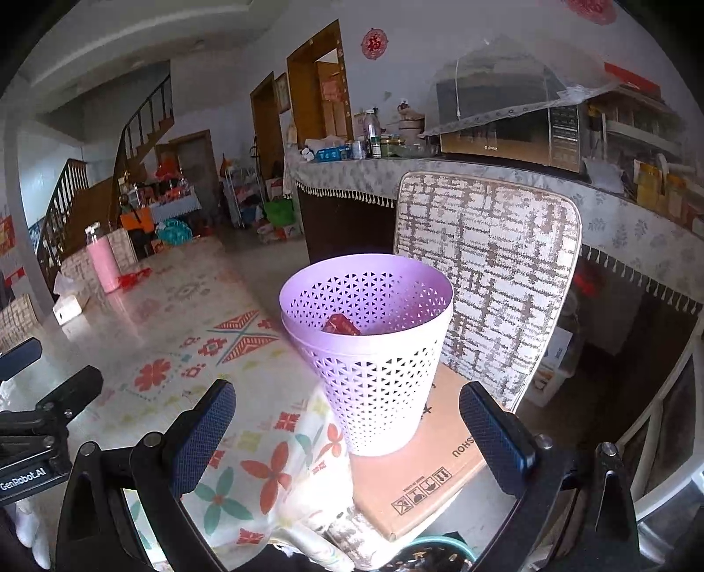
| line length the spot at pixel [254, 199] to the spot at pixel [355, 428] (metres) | 4.2 |
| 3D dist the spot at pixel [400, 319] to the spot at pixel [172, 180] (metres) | 3.5 |
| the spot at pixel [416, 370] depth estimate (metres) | 0.3 |
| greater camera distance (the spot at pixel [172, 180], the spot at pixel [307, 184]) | spot at pixel [172, 180] |
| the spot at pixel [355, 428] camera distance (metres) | 0.3 |
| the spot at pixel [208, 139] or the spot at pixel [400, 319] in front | spot at pixel [400, 319] |
